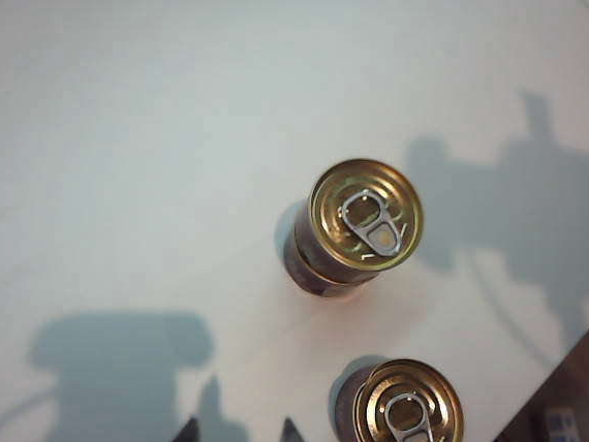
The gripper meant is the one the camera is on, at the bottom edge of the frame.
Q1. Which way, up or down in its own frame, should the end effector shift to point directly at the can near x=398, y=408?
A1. down

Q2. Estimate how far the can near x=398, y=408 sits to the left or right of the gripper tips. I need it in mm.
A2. right 61

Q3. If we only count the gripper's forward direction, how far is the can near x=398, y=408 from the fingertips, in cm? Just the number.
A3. 9.5

